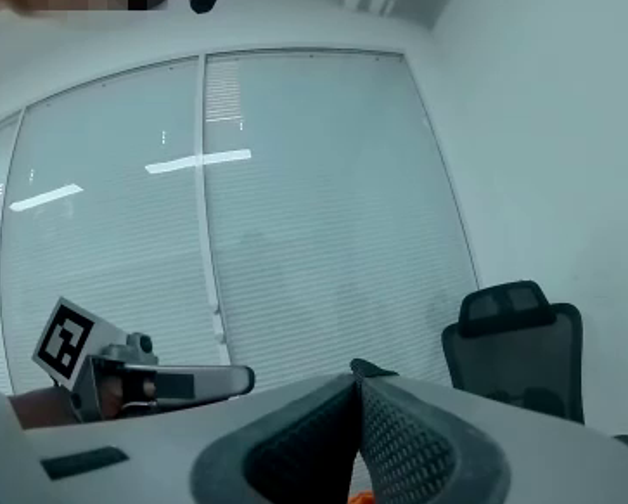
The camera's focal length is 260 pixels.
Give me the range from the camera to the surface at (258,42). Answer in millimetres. 1163 millimetres
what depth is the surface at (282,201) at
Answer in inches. 40.3 inches
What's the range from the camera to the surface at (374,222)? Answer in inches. 41.0 inches
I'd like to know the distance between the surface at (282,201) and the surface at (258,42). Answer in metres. 0.927 metres
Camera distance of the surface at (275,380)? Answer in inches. 35.7 inches
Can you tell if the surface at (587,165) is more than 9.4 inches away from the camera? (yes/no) yes
